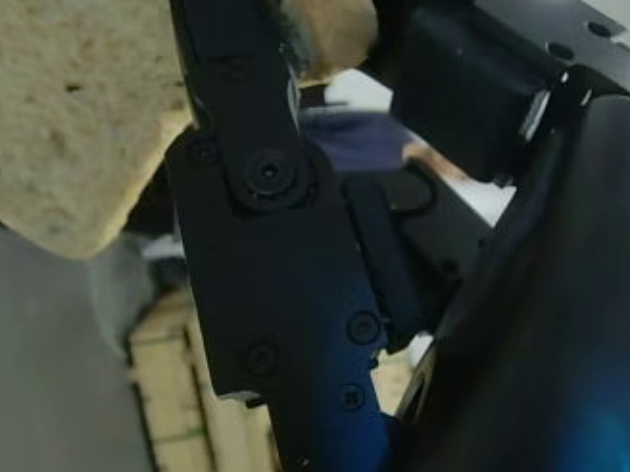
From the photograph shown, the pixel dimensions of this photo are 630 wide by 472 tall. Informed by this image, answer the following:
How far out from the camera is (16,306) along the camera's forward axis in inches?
84.29

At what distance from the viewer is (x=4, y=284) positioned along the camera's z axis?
2092 millimetres

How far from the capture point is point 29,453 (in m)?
2.104

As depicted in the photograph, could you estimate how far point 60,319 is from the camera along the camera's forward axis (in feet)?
7.898

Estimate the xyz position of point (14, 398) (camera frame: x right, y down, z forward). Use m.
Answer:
(-0.957, 0.525, 2.068)

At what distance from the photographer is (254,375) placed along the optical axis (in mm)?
77

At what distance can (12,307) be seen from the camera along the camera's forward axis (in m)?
2.114

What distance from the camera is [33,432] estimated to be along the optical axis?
2144mm

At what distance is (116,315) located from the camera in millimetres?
2894

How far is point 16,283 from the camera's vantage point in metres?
2.156
